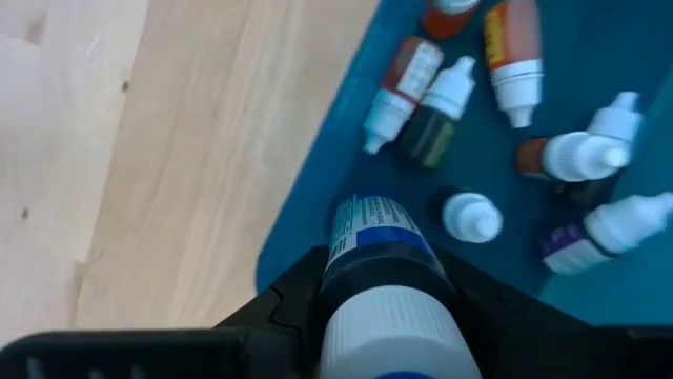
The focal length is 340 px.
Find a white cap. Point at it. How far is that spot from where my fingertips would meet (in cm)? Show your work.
Where the fingertips would meet: at (370, 252), depth ~ 11.0 cm
White cap: at (391, 332), depth ~ 5.6 cm
Forward = object depth - fingertip depth = 5.6 - 11.0 = -5.4 cm
Right of the fingertips ~ -0.2 cm
Down from the fingertips ~ 0.4 cm
Total distance = sqrt(forward**2 + right**2 + down**2) = sqrt((-5.4)**2 + (-0.2)**2 + 0.4**2) = 5.4 cm
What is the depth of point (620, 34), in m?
0.14
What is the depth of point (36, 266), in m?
0.17
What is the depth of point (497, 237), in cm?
15.2
